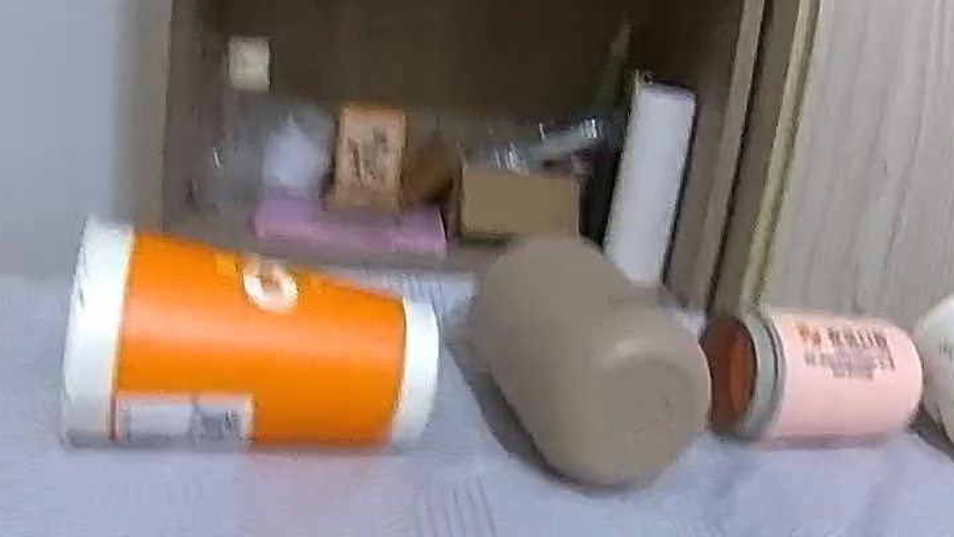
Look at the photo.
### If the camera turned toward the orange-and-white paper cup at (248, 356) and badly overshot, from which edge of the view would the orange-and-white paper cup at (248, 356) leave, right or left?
right

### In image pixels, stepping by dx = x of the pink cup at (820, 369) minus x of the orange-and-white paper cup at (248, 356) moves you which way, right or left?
right

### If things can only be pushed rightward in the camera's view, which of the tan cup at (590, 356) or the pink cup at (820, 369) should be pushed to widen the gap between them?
the pink cup

